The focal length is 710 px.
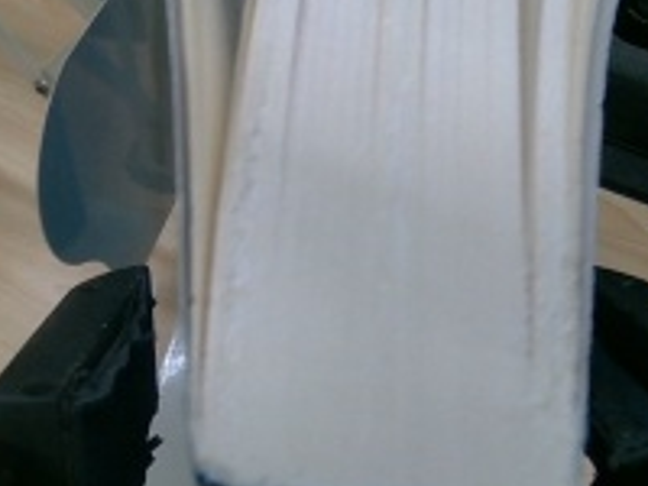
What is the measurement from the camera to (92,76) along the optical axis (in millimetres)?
218

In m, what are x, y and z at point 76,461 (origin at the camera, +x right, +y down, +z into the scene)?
(-0.024, 0.021, 0.067)

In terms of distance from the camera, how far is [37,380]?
69 mm

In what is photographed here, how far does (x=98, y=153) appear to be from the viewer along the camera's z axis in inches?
9.25

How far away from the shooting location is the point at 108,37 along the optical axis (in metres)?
0.218

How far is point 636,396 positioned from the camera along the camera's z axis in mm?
81

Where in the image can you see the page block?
(400, 199)

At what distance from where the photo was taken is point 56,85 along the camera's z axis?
0.204m

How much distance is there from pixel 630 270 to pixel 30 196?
309 millimetres

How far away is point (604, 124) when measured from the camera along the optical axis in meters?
1.362

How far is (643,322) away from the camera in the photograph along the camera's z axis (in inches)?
3.25

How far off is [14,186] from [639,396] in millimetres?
334

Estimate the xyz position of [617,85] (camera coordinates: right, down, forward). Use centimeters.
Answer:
(58.0, -31.1, 142.7)
